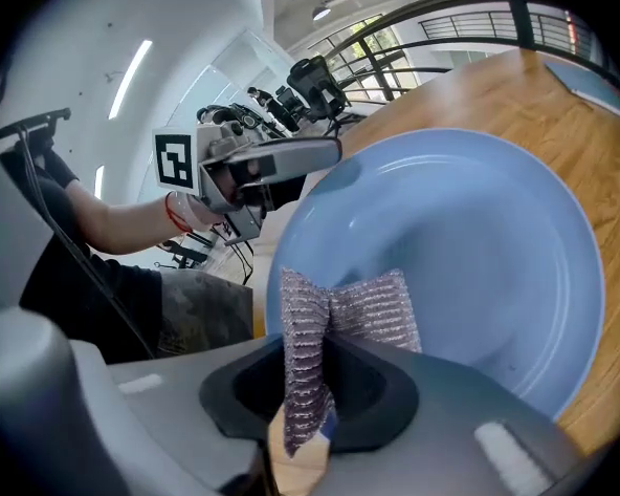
what is distance of the scrubber at x=369, y=311 to the camera
Use inches. Roughly is fine.
=> Roughly 4 inches
Can you tell how far point x=289, y=207 is from the camera (inches)? Roughly is fine.
=> Roughly 11 inches
Of the two, point x=383, y=304 and point x=324, y=115, which is closest to the camera?
=> Point x=383, y=304
What's the z-distance of point x=441, y=316 from the camera (inches)? Roughly is fine.
=> Roughly 3 inches
Looking at this photo, what's the depth of point x=224, y=151 (inches)? Roughly is fine.
=> Roughly 5 inches
